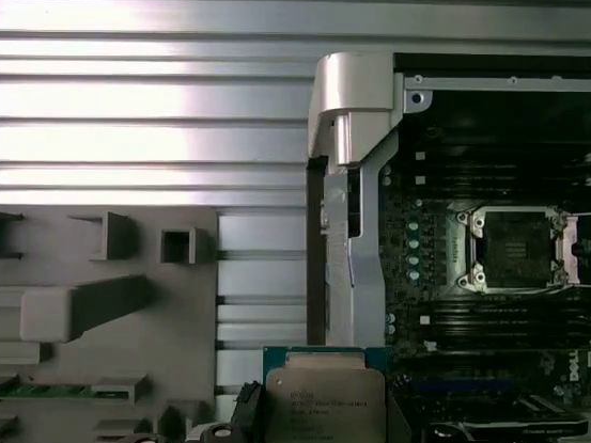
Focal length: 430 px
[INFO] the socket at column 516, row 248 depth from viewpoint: 14.2 inches
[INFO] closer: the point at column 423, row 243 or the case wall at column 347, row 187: the case wall at column 347, row 187
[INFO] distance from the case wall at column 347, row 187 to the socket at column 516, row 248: 8.4 inches
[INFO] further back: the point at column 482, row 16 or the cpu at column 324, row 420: the point at column 482, row 16
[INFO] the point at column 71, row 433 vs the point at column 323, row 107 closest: the point at column 323, row 107
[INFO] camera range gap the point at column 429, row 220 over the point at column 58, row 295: 5.2 inches
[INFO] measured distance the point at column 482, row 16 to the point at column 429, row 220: 8.0 inches
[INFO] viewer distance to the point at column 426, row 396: 13.0 inches
